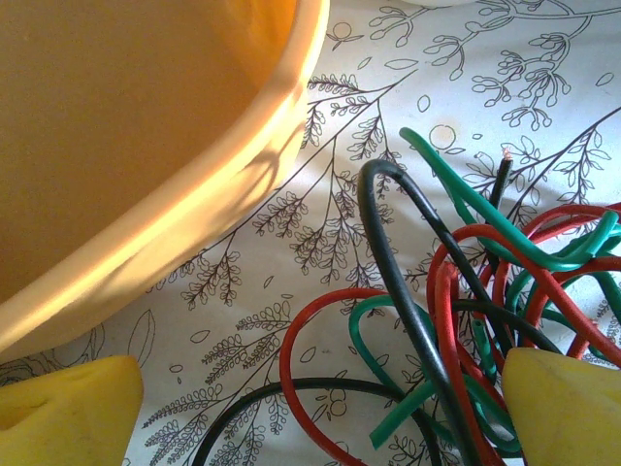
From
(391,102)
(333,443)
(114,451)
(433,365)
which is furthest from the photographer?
(391,102)

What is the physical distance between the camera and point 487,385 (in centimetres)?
10.1

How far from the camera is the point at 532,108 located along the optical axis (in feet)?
0.42

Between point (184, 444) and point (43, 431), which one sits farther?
point (184, 444)

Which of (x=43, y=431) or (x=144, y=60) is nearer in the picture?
(x=43, y=431)

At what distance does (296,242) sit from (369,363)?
0.05m

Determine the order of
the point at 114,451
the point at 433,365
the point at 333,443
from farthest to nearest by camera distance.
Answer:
the point at 333,443 > the point at 114,451 > the point at 433,365

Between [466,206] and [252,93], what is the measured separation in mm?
84

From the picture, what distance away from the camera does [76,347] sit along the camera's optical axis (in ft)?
0.42

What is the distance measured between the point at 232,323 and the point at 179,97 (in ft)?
0.27

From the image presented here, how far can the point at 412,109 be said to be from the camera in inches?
5.22

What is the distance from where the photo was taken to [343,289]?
121 millimetres

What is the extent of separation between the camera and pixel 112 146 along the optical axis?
0.448ft

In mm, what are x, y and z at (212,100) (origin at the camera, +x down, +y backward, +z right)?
(-48, -136, -36)

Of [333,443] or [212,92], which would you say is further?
[212,92]

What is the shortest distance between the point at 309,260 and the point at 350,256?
1.4 cm

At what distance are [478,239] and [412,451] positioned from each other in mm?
69

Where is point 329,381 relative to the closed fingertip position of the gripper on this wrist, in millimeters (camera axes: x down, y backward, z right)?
(12, -26, 3)

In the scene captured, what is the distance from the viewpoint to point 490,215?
88 mm

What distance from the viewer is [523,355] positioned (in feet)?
0.28

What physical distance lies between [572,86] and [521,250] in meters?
0.08

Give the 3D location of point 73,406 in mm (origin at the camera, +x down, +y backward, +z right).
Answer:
(33, -71, -46)

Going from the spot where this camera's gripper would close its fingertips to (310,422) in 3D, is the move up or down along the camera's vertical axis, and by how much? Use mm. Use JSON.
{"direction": "down", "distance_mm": 21}

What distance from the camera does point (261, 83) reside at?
13.5 centimetres

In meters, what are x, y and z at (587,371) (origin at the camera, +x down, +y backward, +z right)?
(0.028, -0.076, 0.056)

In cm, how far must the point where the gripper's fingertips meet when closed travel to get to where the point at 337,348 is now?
2.9

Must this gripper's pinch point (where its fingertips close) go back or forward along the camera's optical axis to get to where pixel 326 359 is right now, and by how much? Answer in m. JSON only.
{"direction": "forward", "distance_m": 0.028}
